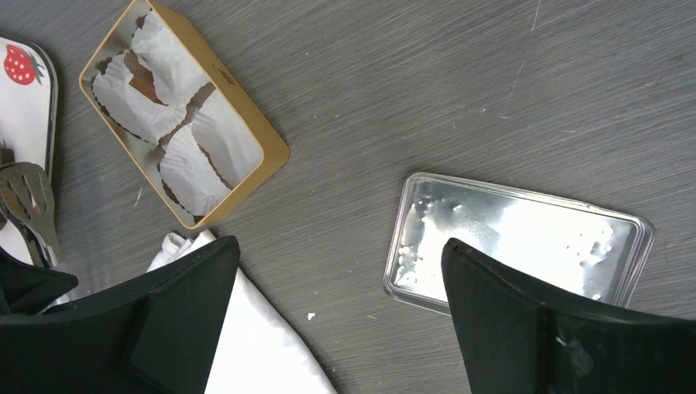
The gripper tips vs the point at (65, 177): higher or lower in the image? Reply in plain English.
The gripper tips are lower in the image.
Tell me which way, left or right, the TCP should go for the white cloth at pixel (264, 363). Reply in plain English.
Going by the photo, left.
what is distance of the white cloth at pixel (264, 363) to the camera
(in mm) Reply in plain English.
Its depth is about 369mm.
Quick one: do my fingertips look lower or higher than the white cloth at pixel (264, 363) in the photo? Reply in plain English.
In the photo, the fingertips appear higher than the white cloth at pixel (264, 363).
